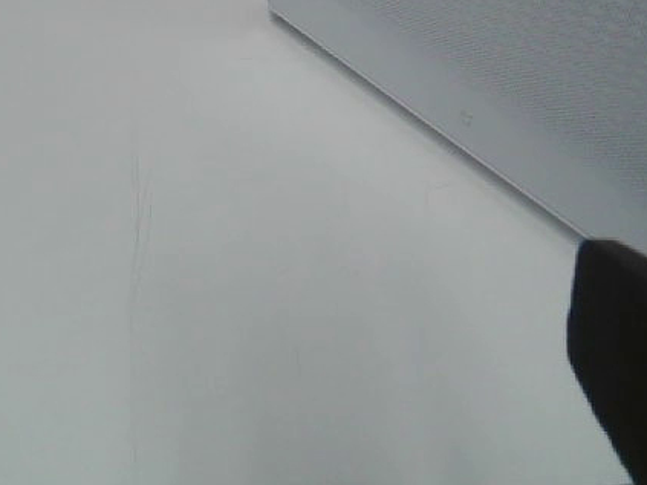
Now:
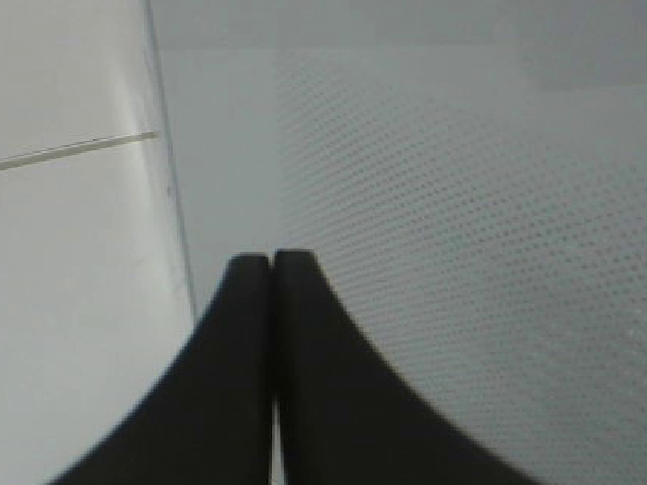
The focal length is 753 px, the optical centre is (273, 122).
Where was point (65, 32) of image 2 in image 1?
out of view
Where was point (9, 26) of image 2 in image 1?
out of view
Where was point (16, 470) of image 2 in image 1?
[154, 14]
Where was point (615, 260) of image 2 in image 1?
out of view
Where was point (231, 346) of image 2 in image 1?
on the gripper
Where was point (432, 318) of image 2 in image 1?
out of view
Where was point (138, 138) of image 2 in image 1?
out of view
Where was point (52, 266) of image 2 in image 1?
out of view
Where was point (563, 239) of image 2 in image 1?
out of view
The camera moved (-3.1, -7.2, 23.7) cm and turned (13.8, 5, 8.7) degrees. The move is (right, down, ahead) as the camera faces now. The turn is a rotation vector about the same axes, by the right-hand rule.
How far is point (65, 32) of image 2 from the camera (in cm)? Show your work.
Same point in image 1: out of view, so can't triangulate
Depth ≈ 63.7 cm
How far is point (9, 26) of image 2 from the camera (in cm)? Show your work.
Same point in image 1: out of view, so can't triangulate
Depth ≈ 65.2 cm
